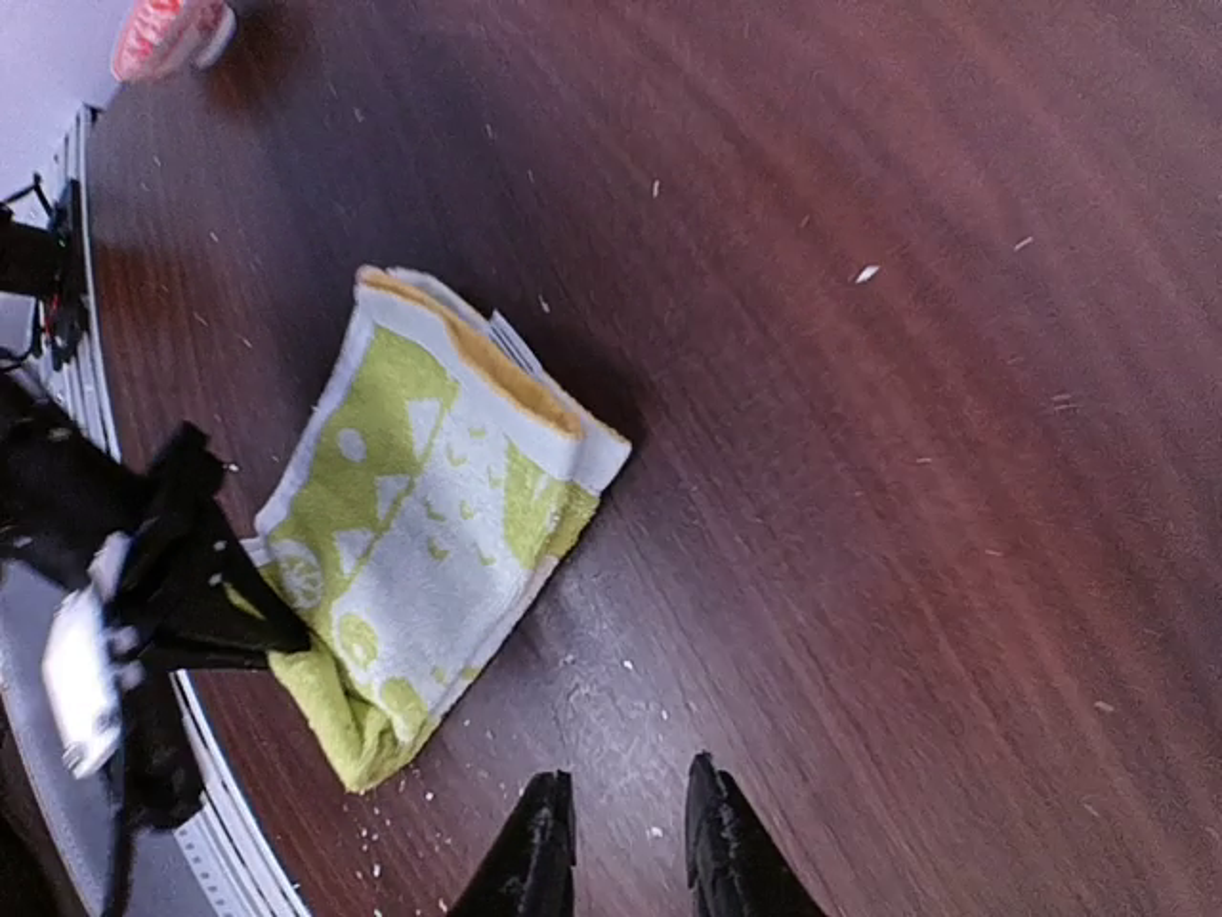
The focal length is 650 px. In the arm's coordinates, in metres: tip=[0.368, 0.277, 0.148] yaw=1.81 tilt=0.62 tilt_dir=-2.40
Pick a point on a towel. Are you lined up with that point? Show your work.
Towel: pixel (447, 472)
Where the gripper would land if lowered vertically: (752, 657)
Gap right in the image ~ -0.109 m
Gap up in the image ~ 0.067 m
Image right, in the arm's axes = (cos(yaw), sin(yaw)) = (cos(1.81), sin(1.81)) = (-0.237, 0.972)
Image up, in the arm's axes = (-sin(yaw), cos(yaw)) = (-0.972, -0.237)
Move = gap right * image right + gap up * image up = -0.109 * (-0.237, 0.972) + 0.067 * (-0.972, -0.237) = (-0.039, -0.122) m
New position = tip + move = (0.368, 0.277) + (-0.039, -0.122) = (0.329, 0.155) m
Distance to move = sqrt((-0.039)**2 + (-0.122)**2) = 0.128 m
Lined up (within 0.02 m)? 0.128 >= 0.02, so no
